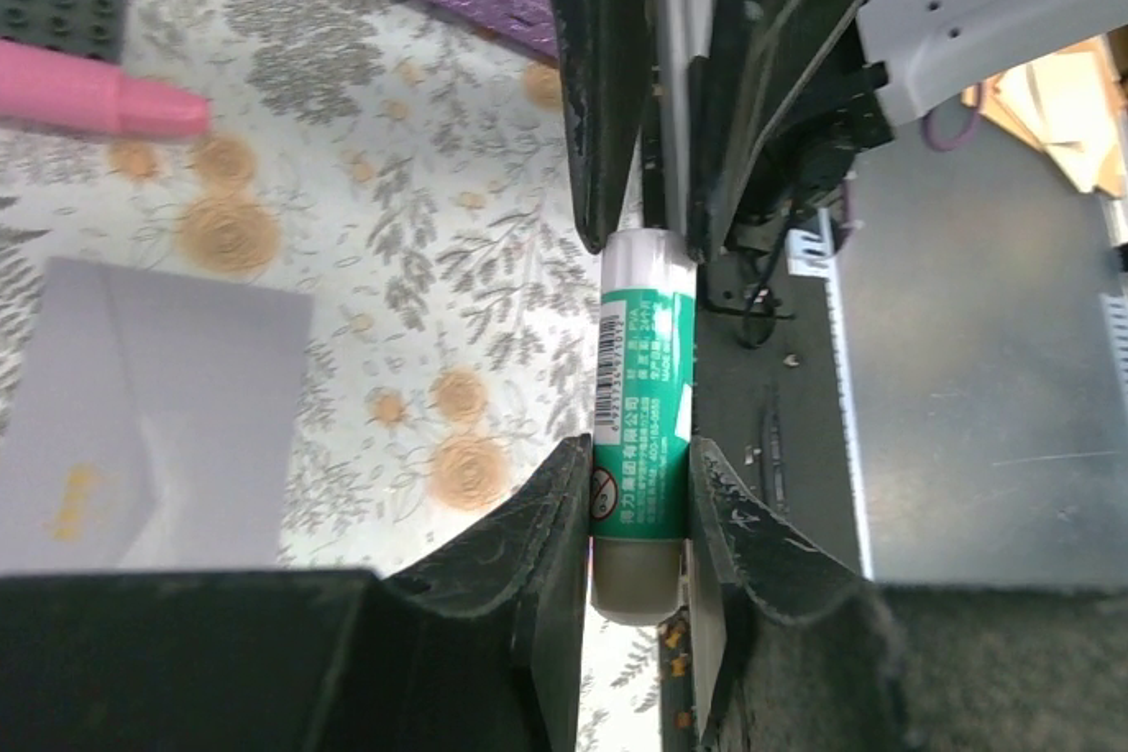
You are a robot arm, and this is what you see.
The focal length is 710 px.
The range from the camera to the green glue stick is 5.2 in.
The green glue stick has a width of 0.7 in.
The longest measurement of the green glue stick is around 2.9 in.
